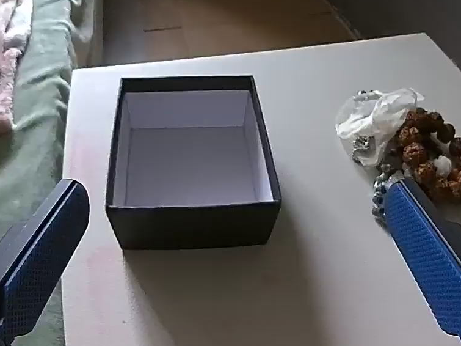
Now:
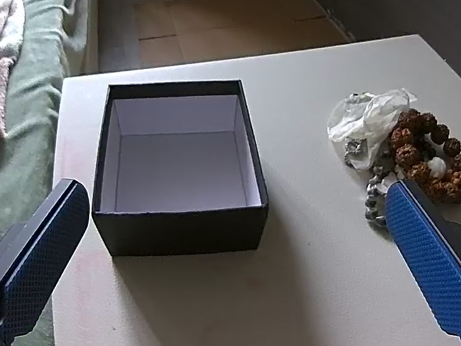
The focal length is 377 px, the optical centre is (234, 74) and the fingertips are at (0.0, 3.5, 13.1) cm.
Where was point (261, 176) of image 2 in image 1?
[273, 172]
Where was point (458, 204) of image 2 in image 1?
out of view
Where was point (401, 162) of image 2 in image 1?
[408, 160]
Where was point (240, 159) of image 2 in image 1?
[251, 154]
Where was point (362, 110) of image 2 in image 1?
[371, 108]
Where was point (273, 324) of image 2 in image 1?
[282, 319]
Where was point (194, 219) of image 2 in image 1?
[205, 214]
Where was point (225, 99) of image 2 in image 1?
[237, 94]
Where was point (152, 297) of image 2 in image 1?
[163, 291]
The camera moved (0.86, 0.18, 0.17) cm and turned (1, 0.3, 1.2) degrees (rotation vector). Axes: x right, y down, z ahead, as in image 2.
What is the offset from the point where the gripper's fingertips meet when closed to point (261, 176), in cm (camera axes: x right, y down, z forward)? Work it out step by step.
In image 1: (273, 172)
Lens distortion: too large to triangulate
Depth ≈ 22.5 cm
Right of the camera = (x − centre x) × depth / focal length = (261 − 234) × 22.5 / 377 = 1.6 cm
Down from the camera = (y − centre y) × depth / focal length = (176 − 74) × 22.5 / 377 = 6.1 cm
From the fingertips = (right, down, depth) − fingertips = (1.6, 6.1, 22.5) − (0.0, 3.5, 13.1) = (1.6, 2.6, 9.4) cm
Between the fingers? no
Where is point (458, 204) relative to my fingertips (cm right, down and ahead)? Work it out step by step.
In image 1: out of view, so can't triangulate
Depth ≈ 26.5 cm
Right of the camera ≈ 19.0 cm
Down from the camera ≈ 11.0 cm
From the fingertips = (right, down, depth) − fingertips = (19.0, 11.0, 26.5) − (0.0, 3.5, 13.1) = (19.0, 7.5, 13.4) cm
Between the fingers? no
